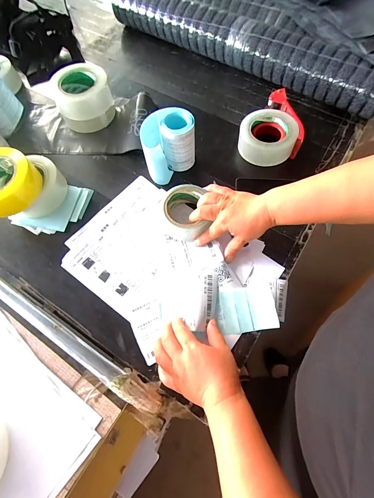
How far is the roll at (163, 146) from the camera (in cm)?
51.3
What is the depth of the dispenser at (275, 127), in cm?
55.1
